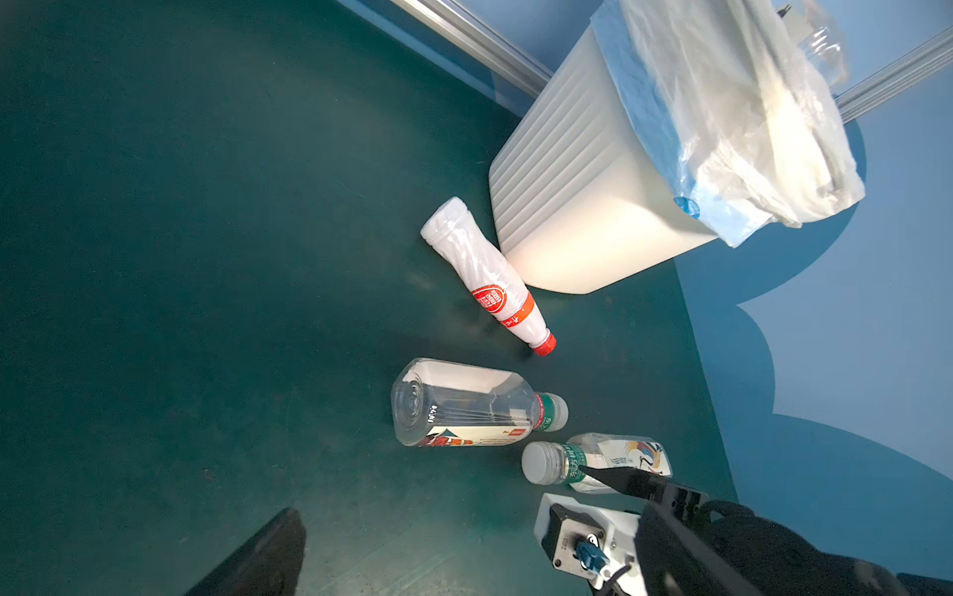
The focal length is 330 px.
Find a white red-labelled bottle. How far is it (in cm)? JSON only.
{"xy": [451, 232], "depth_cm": 33.4}
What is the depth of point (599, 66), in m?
0.303
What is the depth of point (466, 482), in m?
0.331
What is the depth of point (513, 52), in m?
0.464
